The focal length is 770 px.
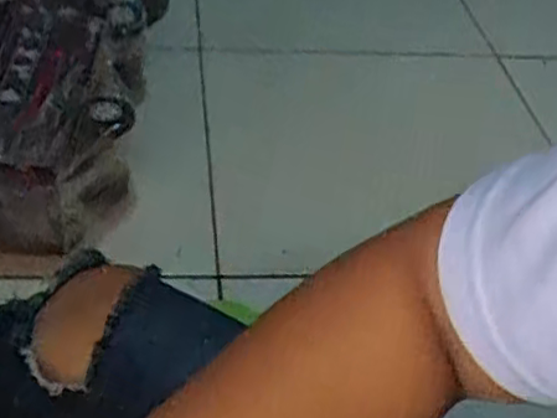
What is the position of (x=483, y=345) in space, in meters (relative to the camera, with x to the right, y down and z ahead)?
(0.073, 0.049, 0.277)

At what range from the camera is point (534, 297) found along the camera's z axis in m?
0.257

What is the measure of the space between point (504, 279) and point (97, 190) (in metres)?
0.479

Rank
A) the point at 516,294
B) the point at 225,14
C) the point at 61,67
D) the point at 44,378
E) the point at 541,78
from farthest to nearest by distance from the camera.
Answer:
the point at 225,14 → the point at 61,67 → the point at 541,78 → the point at 44,378 → the point at 516,294

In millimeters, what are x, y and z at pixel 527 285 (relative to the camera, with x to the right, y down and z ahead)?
(83, 26, 258)

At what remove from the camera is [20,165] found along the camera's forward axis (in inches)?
24.42

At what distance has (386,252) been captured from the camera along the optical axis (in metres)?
0.324

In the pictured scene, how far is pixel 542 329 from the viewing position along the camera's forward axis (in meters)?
0.258

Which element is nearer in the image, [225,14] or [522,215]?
[522,215]

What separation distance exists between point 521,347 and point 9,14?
648 millimetres

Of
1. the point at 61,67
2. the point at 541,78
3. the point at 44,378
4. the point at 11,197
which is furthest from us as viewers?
the point at 61,67

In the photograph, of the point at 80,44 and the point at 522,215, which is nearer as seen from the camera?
the point at 522,215

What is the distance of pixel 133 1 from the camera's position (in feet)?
2.689

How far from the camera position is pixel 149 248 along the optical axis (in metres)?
1.072

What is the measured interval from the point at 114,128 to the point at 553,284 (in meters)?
0.542

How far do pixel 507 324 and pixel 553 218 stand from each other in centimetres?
4.0

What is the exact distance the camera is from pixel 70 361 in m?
0.400

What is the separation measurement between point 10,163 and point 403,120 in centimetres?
32.9

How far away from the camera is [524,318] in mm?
261

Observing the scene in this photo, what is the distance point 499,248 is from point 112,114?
1.668 feet

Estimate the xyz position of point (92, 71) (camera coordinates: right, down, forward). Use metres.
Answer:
(-0.172, -0.127, 0.706)

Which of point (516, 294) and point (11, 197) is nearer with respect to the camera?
point (516, 294)

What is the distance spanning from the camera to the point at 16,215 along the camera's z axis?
65.3 cm
